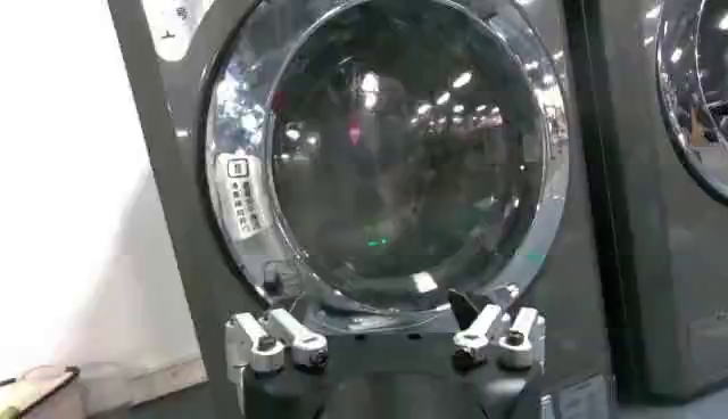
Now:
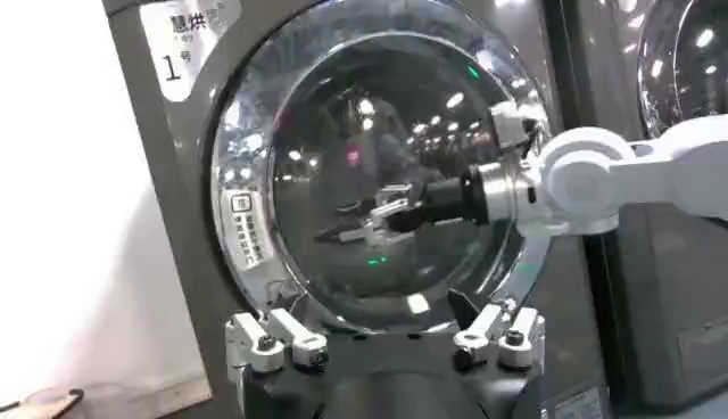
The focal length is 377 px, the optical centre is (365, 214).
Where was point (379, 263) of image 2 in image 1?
[379, 244]
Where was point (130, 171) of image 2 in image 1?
[130, 149]
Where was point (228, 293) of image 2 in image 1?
[222, 264]
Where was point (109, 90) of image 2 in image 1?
[110, 66]
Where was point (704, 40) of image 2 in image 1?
[726, 22]
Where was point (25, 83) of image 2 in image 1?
[24, 56]
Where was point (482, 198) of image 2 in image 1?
moved
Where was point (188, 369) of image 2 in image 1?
[184, 351]
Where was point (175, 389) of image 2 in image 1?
[172, 370]
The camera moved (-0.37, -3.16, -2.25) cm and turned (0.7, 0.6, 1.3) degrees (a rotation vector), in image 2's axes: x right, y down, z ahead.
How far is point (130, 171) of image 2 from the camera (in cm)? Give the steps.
Same point in image 1: (130, 149)
Lens distortion: small
Without the rotation = (130, 149) rotated by (-0.7, -0.6, -1.3) degrees = (124, 159)
Parallax in y = 159 − 171 = -12 px
Pixels from centre = 159 − 214 = -55 px
Depth = (focal length × move down − pixels from centre × move ahead) / parallax = (377 × (-3.16) − (-55) × (-2.25)) / (-12) = (-1191.32 − 123.75) / (-12) = -1315.07 / (-12) = 109.6 cm
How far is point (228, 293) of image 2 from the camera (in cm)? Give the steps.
Same point in image 1: (222, 264)
Lens distortion: small
Without the rotation = (222, 264) rotated by (-0.7, -0.6, -1.3) degrees = (218, 272)
Parallax in y = 272 − 293 = -21 px
Pixels from centre = 272 − 214 = 58 px
Depth = (focal length × move down − pixels from centre × move ahead) / parallax = (377 × (-3.16) − 58 × (-2.25)) / (-21) = (-1191.32 − (-130.5)) / (-21) = -1060.82 / (-21) = 50.5 cm
